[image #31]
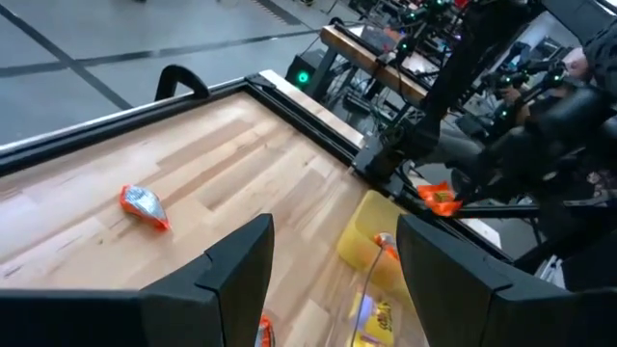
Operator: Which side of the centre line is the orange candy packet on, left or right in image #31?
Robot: Left
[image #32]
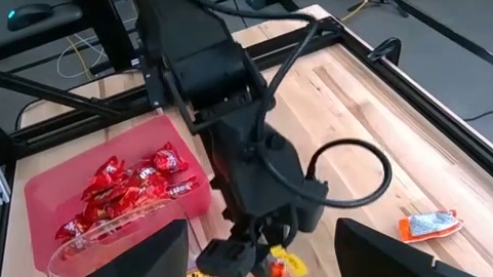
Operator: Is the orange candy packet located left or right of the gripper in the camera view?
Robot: Right
